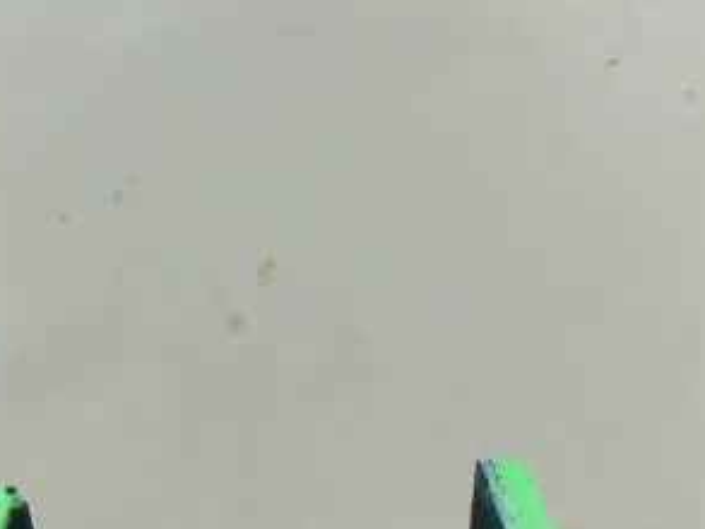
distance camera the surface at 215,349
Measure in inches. 12.9 inches
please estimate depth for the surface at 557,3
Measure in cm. 35.7 centimeters
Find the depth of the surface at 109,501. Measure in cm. 31.3 centimeters
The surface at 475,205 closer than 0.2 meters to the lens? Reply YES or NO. NO
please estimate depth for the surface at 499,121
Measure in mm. 342 millimeters
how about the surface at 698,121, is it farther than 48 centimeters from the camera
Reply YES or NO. NO
